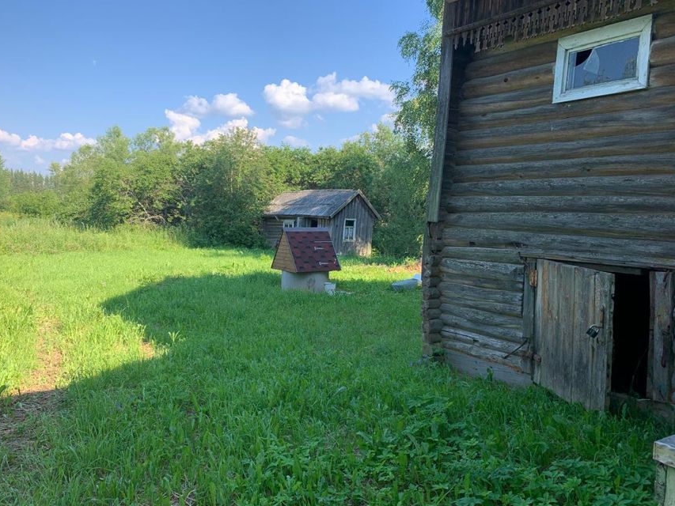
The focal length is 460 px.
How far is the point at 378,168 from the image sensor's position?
3918 cm

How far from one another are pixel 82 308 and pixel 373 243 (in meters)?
22.3

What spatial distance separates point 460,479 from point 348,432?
4.28ft

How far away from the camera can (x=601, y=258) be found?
5.29 m

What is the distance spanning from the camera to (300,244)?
13.9m

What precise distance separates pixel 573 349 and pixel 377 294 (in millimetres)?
8238

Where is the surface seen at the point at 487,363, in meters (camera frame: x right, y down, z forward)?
(2.06, 1.52, 6.49)

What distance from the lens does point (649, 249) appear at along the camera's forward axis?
198 inches

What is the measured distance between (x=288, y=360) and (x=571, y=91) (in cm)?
513

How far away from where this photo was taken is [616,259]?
5186 millimetres

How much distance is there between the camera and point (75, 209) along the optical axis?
3741 cm

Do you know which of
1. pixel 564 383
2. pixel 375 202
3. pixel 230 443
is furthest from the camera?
pixel 375 202

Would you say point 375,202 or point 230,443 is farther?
point 375,202

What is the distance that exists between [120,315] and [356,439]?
691 cm

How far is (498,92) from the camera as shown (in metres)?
6.35

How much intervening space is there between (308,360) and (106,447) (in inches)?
123

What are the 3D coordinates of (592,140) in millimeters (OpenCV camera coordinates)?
(2943, -1305, 5479)

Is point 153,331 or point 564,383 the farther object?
point 153,331

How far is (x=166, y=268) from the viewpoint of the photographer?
17.4 metres

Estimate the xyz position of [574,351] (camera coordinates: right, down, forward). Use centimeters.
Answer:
(262, 109, 523)

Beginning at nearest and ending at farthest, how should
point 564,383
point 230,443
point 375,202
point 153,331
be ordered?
point 230,443
point 564,383
point 153,331
point 375,202

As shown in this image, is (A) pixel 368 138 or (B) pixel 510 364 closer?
(B) pixel 510 364

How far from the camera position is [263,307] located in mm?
10921
